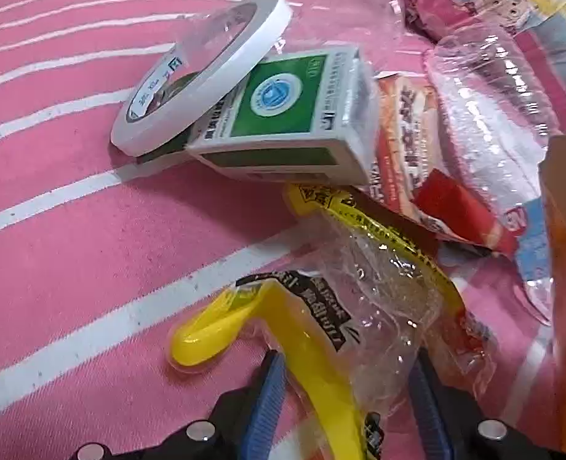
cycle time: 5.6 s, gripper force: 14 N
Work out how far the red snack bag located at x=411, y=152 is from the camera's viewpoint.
about 18.9 cm

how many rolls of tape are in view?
one

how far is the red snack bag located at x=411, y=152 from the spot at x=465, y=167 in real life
about 5.5 cm

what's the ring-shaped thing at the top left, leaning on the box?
It's a roll of white tape.

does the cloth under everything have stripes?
Yes, it has white stripes on pink.

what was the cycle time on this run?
5.6 s

